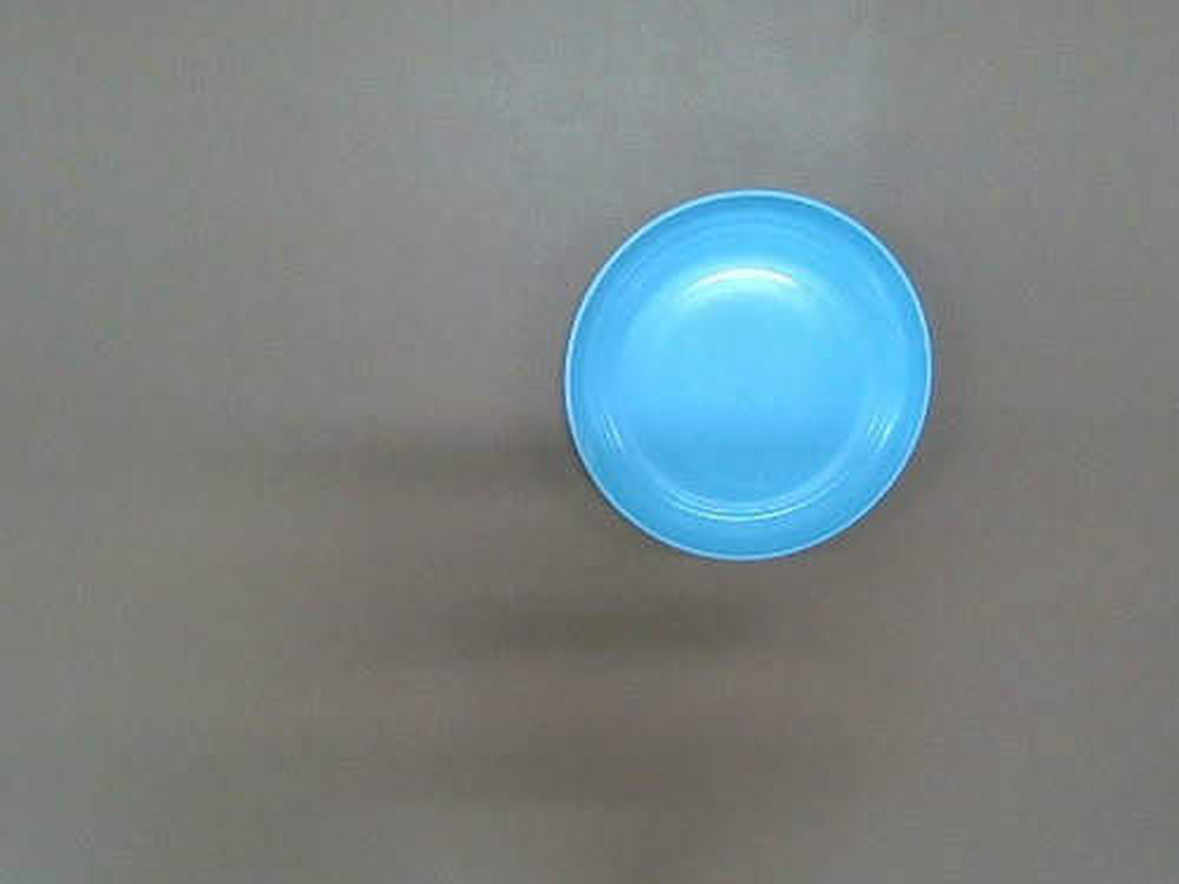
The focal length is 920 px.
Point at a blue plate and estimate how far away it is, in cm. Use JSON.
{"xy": [751, 359], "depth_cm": 50.5}
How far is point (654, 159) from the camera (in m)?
0.476
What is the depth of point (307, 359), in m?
0.508
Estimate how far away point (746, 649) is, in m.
0.569
